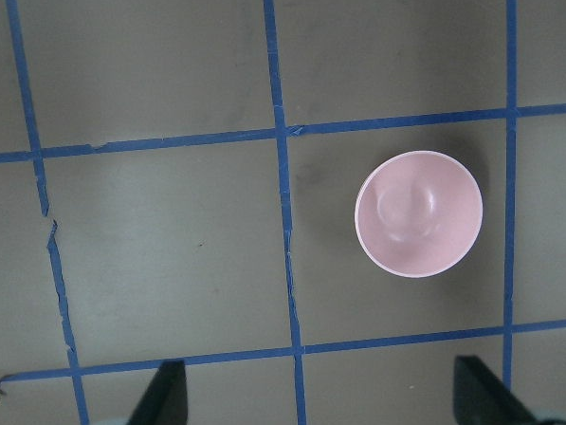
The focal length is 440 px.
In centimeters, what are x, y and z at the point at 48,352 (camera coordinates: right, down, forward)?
(-25.0, 15.0, 47.0)

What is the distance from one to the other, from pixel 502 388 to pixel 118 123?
0.40 m

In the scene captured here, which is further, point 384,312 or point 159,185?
point 384,312

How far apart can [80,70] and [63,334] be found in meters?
0.27

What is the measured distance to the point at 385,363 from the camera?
489 millimetres

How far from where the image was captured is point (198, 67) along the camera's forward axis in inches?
16.65

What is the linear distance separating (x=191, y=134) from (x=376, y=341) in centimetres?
29.6

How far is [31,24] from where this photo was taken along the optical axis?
410 mm

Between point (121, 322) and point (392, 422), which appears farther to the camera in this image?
point (392, 422)

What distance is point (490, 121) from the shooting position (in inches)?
17.48

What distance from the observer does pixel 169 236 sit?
452 mm

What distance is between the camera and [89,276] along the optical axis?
456 millimetres

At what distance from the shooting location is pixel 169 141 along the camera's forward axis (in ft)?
1.43

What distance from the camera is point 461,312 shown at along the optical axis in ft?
1.58

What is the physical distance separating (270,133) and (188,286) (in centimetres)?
18.1

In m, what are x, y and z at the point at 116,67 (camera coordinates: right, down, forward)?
(-0.159, -0.138, 0.420)

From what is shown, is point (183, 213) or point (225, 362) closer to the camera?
point (183, 213)

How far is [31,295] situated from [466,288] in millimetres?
461

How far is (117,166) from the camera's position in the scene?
0.44 metres

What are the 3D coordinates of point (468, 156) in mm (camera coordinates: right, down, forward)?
(190, -58, 450)

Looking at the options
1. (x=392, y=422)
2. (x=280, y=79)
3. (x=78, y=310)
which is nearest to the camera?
(x=280, y=79)

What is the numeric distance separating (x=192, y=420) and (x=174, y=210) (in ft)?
0.79

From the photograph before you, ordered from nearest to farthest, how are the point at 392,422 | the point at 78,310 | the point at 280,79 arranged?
the point at 280,79
the point at 78,310
the point at 392,422
